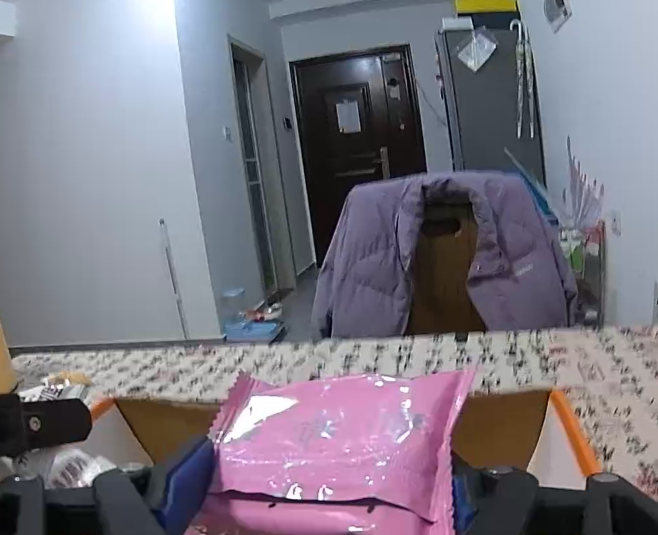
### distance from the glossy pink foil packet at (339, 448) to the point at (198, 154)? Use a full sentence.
The glossy pink foil packet at (339, 448) and the point at (198, 154) sit about 2.84 m from each other.

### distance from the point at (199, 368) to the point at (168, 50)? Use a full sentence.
The point at (199, 368) and the point at (168, 50) sit about 2.52 m from each other.

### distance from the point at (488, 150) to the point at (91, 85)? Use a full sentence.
The point at (488, 150) and the point at (91, 85) sit about 2.44 m from each other.

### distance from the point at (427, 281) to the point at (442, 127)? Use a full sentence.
The point at (427, 281) and the point at (442, 127) sit about 3.69 m from each other.

